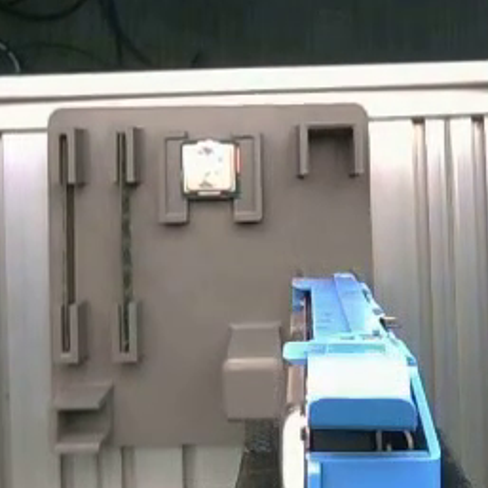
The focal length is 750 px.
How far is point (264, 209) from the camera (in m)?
0.480
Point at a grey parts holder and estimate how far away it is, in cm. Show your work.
Pixel: (187, 211)
Opposite edges: (207, 106), (214, 442)
Apparent size = √((214 - 207)² + (442 - 106)²) = 336 px
Physical size ≈ 21.4 cm
Distance = focal length · physical size / apparent size = 750 · 21.4 / 336 = 47.8 cm
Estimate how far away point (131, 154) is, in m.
0.466
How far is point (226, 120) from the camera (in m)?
0.477
